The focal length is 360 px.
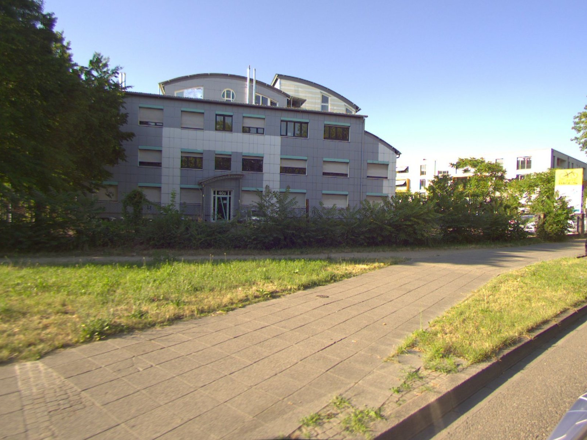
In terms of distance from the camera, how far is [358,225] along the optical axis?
527 inches

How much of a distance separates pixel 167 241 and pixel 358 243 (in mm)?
6636

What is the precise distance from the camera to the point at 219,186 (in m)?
32.7

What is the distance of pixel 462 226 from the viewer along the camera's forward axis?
15.1 m

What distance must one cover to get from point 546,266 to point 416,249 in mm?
4301

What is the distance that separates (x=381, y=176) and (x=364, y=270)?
96.4ft

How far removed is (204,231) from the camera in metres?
12.6

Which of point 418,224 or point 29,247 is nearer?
point 29,247

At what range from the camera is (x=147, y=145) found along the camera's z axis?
3106 cm

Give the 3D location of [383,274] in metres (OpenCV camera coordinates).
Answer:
(1.94, 1.12, 7.84)

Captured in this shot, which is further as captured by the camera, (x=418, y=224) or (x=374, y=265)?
(x=418, y=224)

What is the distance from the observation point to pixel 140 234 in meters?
12.0

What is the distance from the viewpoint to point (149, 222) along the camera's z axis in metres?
11.8

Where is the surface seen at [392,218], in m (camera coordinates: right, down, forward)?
(3.63, -0.06, 13.36)

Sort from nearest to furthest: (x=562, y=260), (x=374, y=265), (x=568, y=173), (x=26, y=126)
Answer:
(x=374, y=265) < (x=562, y=260) < (x=26, y=126) < (x=568, y=173)

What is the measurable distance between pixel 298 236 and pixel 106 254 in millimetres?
6254

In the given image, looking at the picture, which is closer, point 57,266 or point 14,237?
point 57,266

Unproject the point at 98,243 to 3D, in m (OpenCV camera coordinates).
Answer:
(-6.20, 0.72, 11.71)

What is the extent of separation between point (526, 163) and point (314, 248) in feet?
240

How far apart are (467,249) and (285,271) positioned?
29.6 feet

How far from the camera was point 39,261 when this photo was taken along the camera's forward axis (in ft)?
28.4

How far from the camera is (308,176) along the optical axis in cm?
3451

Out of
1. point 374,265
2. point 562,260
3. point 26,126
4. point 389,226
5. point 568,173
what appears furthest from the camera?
point 568,173
